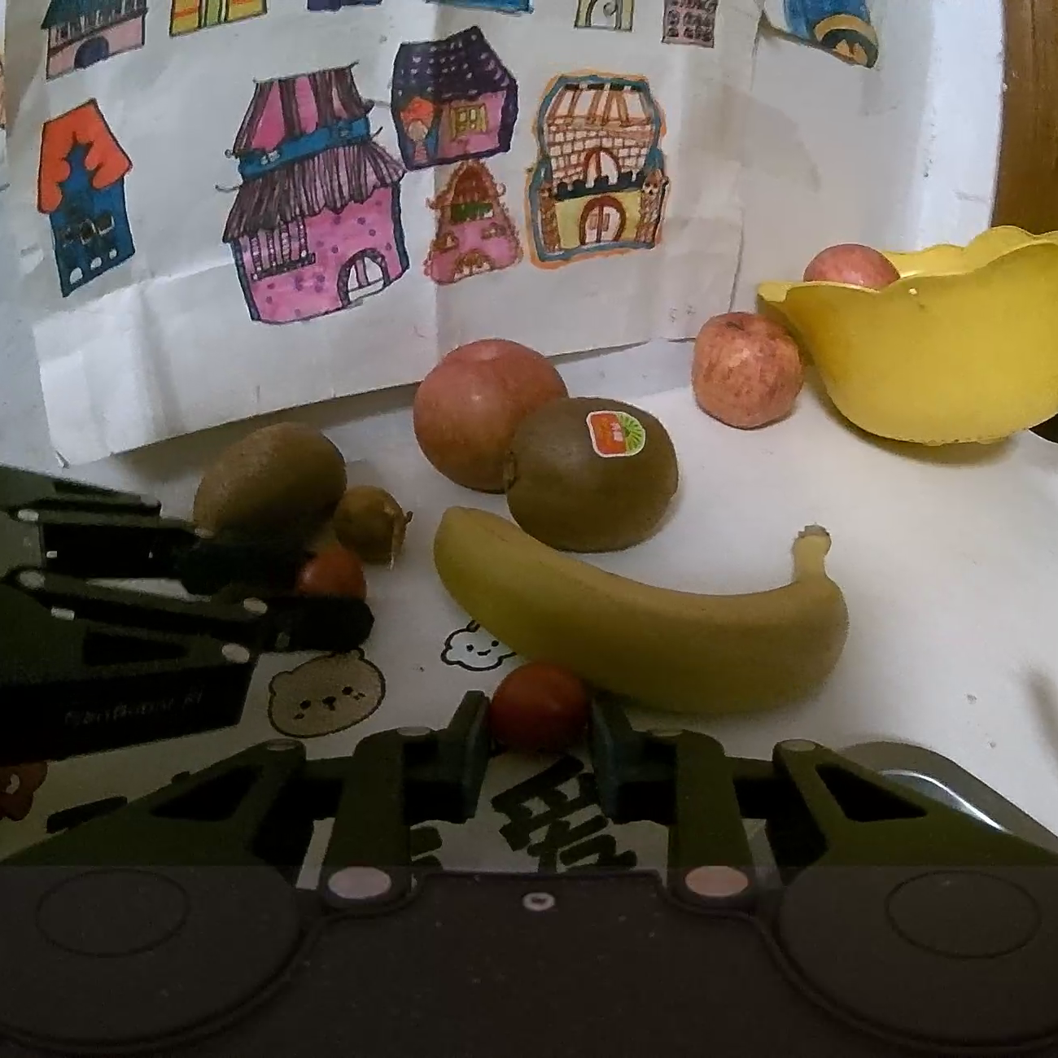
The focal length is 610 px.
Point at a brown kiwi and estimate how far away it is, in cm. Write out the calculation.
Location: (588, 465)
Edges: (505, 474), (678, 474)
Apparent size = 678 - 505 = 173 px
Actual size ≈ 6.3 cm
Distance from the camera = focal length × actual size / apparent size = 610 × 6.3 / 173 = 22.2 cm
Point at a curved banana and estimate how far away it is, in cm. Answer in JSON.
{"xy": [661, 648], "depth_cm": 16.4}
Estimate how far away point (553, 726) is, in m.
0.150
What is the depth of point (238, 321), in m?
0.221
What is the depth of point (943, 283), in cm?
19.2
